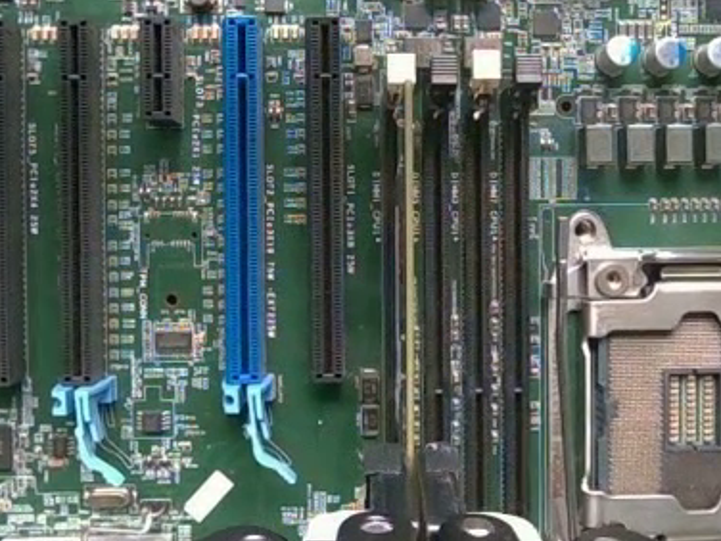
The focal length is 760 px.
**What is the distance between the camera and the open processor socket at <691, 396>? Report lengths in millimetres. Return JSON.**
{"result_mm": 199}

**What's the depth of the motherboard at <171, 202> in this frame? Report lengths in millimetres. Return JSON.**
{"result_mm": 193}

**Measure the straight-line distance from the point at <169, 135> to the open processor socket at <691, 396>. Report lengths in millimetres. Return JSON.**
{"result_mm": 152}

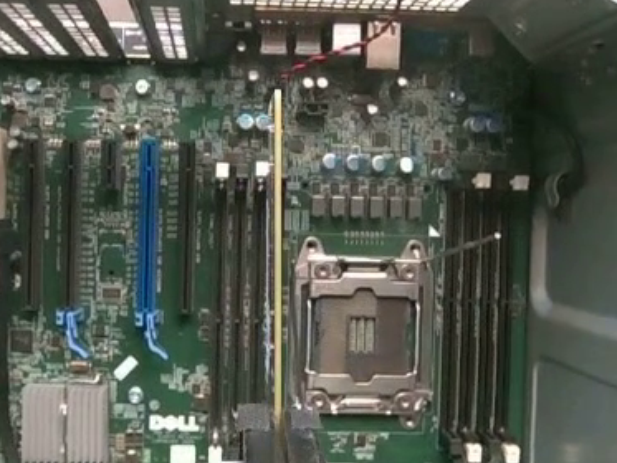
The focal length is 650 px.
**What is the distance between the camera and the CPU socket at <359, 338>? Report lengths in millimetres. Return JSON.**
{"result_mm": 358}

**What's the depth of the point at <22, 169> in this frame? Report lengths in millimetres. Return JSON.**
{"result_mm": 331}

**Measure the straight-line distance from the point at <368, 273> to the CPU socket at <359, 338>. Report lengths in millimetres. Return JSON.**
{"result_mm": 35}

